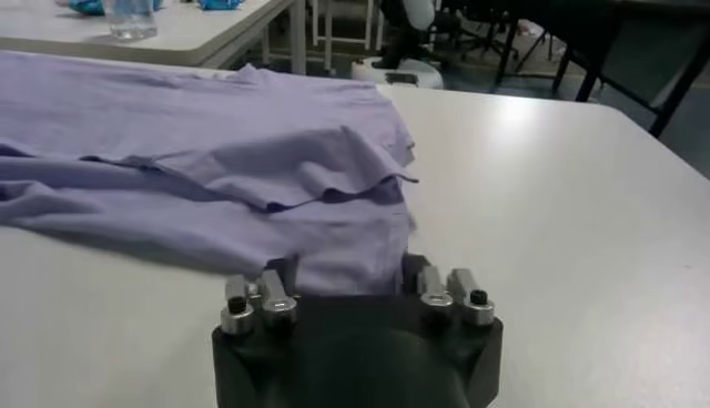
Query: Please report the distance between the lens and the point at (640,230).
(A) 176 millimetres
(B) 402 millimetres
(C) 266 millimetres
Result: C
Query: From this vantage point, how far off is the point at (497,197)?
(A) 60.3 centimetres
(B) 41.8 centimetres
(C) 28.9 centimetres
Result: C
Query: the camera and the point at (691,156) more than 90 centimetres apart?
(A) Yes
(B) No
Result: A
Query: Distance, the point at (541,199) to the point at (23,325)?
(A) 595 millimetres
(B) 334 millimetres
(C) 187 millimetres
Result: B
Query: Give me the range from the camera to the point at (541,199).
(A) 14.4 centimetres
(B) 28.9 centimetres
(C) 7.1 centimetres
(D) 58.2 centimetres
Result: B
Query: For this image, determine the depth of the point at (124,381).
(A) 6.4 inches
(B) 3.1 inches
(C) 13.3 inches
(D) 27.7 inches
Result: A
